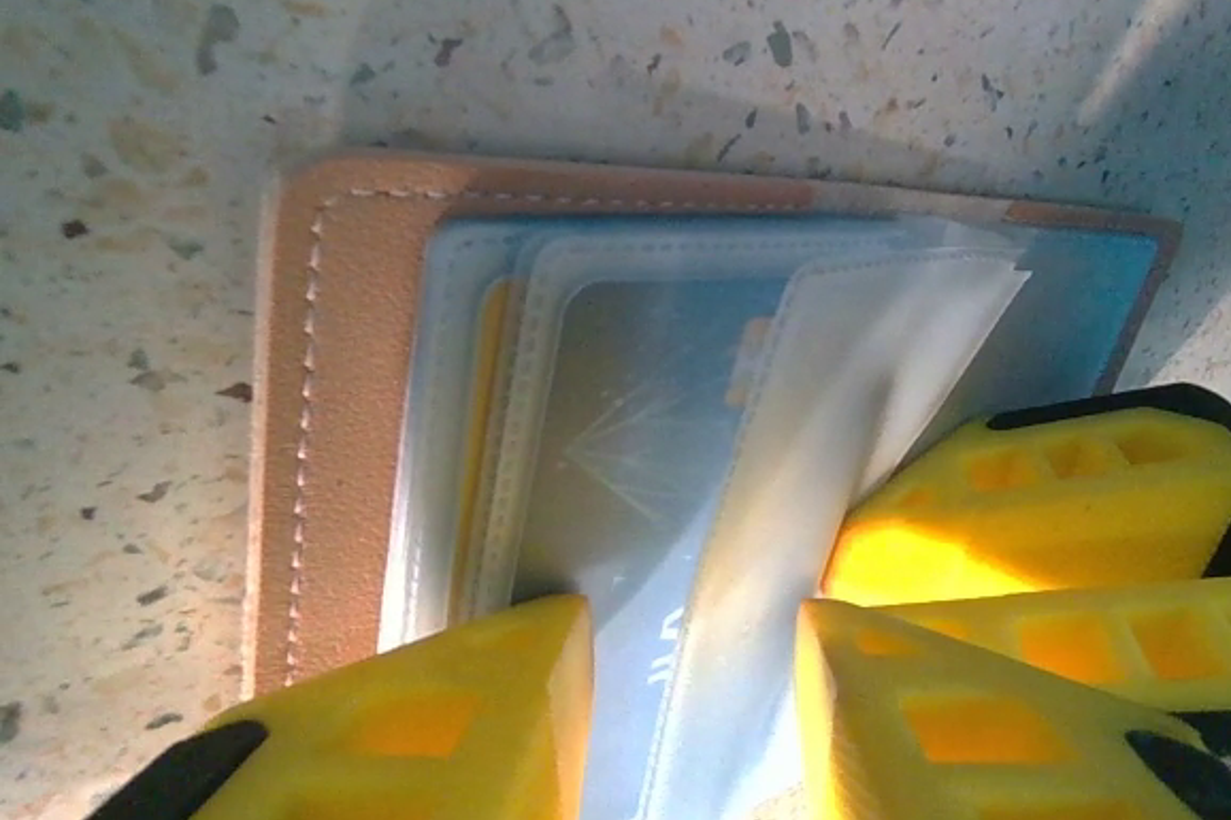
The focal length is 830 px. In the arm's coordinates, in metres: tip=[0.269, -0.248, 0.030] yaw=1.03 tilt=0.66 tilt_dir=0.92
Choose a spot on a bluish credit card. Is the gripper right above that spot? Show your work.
Bluish credit card: pixel (620, 446)
Spot straight below the gripper: (648, 593)
Gap right in the image ≈ -0.003 m
Gap up in the image ≈ 0.024 m
Image right, in the arm's axes = (cos(yaw), sin(yaw)) = (cos(1.03), sin(1.03)) = (0.515, 0.857)
Image up, in the arm's axes = (-sin(yaw), cos(yaw)) = (-0.857, 0.515)
Move = gap right · image right + gap up · image up = -0.003 · (0.515, 0.857) + 0.024 · (-0.857, 0.515) = (-0.022, 0.010) m
New position = tip + move = (0.269, -0.248) + (-0.022, 0.010) = (0.247, -0.238) m
Distance to move = √((-0.022)² + 0.010²) = 0.024 m
Lined up (within 0.02 m)? 0.024 ≥ 0.02, so no
